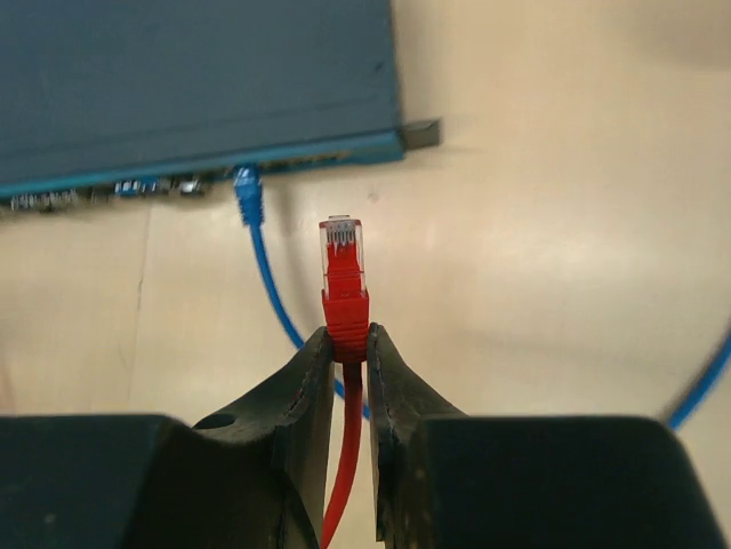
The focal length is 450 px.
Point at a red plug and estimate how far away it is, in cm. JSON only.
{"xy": [340, 233], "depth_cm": 13.1}
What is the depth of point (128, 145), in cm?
23.1
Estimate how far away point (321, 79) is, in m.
0.211
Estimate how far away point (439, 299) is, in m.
0.248
